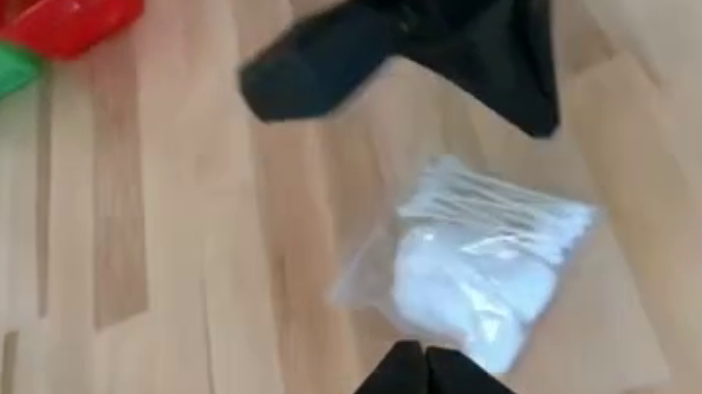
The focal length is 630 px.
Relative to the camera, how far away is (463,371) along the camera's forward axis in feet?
0.290

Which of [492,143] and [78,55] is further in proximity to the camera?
[78,55]

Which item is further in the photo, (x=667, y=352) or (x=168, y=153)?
(x=168, y=153)

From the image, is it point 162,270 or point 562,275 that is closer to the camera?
point 562,275

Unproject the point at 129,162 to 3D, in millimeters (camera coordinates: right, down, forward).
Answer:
(-152, -23, 442)

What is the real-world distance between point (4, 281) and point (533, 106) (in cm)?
39.5

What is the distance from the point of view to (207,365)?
0.344 metres

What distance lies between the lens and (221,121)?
0.414 m

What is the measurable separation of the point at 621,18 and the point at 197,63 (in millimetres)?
273

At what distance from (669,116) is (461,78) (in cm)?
10.0

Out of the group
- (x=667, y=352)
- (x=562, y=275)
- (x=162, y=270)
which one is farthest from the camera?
(x=162, y=270)

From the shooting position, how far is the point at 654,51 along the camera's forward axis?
0.961ft

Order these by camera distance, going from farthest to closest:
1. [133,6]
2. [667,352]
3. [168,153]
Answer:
[133,6]
[168,153]
[667,352]

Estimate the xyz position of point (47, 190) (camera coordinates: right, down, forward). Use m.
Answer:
(-0.225, -0.004, 0.475)

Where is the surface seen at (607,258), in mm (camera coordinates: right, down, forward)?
(110, 26, 266)

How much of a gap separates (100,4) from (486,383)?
47.5cm

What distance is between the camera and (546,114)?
256 mm

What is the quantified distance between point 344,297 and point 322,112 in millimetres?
151

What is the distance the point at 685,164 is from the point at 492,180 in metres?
0.084

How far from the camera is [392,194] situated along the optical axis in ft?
1.085

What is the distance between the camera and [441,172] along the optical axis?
322 millimetres

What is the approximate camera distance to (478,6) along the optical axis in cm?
21.6

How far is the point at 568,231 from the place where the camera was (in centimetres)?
27.9
